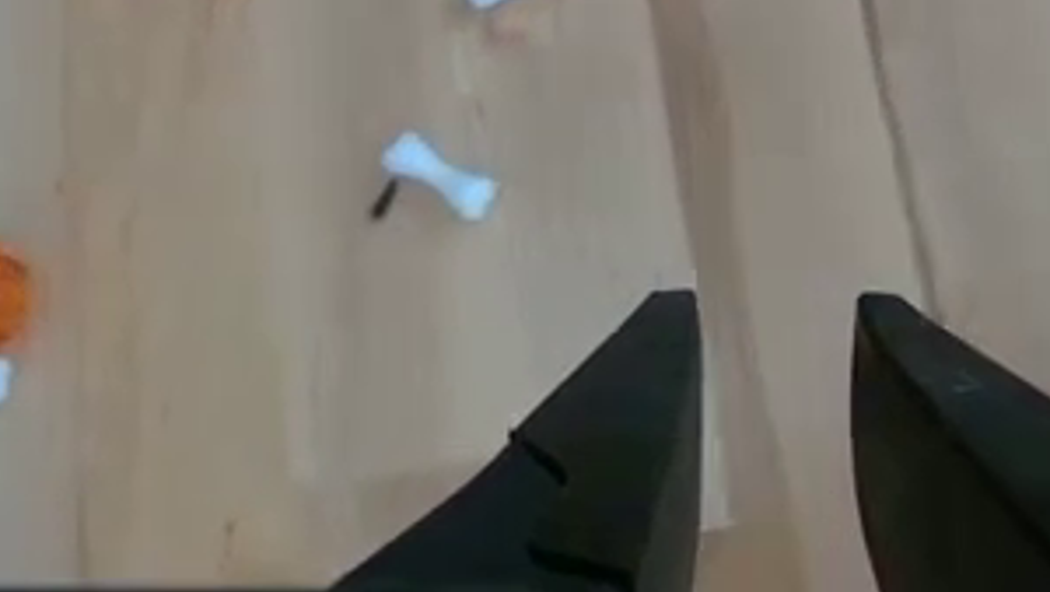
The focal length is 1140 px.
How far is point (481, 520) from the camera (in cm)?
6.5
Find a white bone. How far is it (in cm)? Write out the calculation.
Pixel: (411, 159)
Edges: (391, 147), (487, 205)
Size in pixels = √((487 - 391)² + (205 - 147)²) = 112 px
Real size ≈ 2.4 cm
Depth = focal length · real size / size in pixels = 1140 · 2.4 / 112 = 24.4 cm
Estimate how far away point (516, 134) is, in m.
0.239
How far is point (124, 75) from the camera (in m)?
0.252
